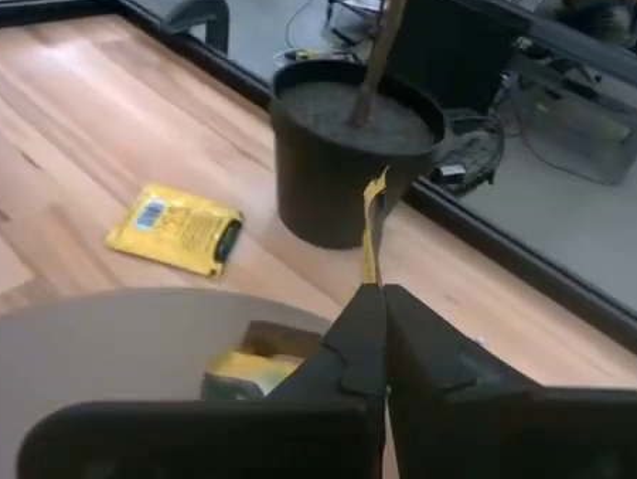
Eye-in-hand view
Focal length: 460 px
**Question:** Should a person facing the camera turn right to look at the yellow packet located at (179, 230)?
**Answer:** Yes.

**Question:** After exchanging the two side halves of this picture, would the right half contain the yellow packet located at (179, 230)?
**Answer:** Yes.

